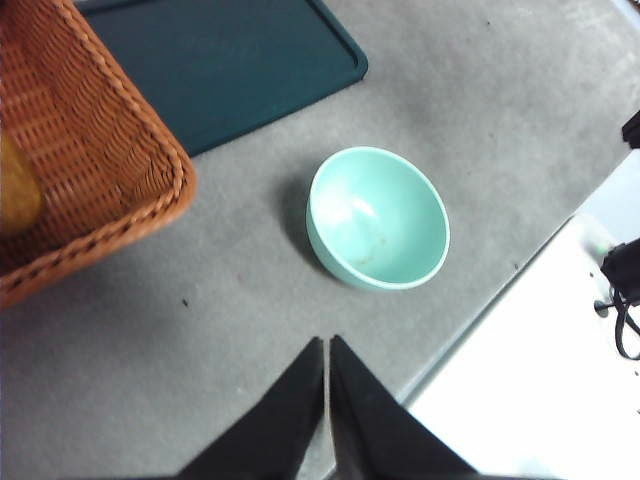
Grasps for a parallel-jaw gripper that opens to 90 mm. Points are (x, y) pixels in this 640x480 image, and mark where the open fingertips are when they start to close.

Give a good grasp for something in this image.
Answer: [[302, 280], [337, 247]]

